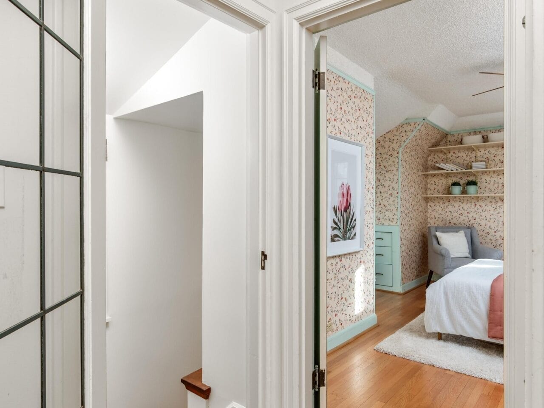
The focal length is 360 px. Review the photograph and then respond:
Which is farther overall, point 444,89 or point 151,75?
point 444,89

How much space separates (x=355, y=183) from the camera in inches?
142

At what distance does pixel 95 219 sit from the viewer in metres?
0.89

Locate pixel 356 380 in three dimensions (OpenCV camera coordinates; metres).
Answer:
(0.63, 1.32, 2.70)

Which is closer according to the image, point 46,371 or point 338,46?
point 46,371

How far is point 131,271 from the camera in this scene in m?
2.80

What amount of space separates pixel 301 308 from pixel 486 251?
479 cm

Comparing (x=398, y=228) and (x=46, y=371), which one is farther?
(x=398, y=228)

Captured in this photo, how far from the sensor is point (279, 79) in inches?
59.4

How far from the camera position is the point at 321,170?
156 centimetres

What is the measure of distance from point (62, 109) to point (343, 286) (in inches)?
117

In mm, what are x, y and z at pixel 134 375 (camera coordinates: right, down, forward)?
(-1063, 1333, 2797)

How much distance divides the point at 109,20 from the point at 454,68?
319cm

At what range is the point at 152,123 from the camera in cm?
289

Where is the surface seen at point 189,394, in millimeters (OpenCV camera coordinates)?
(-485, 1124, 2127)

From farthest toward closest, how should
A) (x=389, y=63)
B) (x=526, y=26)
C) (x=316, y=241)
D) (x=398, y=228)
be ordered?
1. (x=398, y=228)
2. (x=389, y=63)
3. (x=316, y=241)
4. (x=526, y=26)

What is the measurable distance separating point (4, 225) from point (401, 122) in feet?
16.8

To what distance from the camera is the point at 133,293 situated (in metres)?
2.80

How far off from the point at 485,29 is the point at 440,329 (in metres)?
2.52

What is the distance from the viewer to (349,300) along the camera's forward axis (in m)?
3.42

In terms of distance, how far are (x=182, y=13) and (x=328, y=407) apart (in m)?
2.52

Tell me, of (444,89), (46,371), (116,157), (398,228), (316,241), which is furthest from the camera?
(398,228)

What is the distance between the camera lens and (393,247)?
16.9 feet
